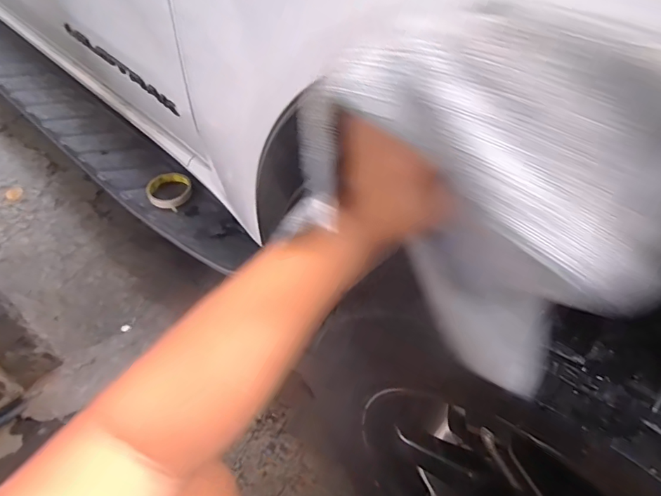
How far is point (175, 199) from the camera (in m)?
0.961
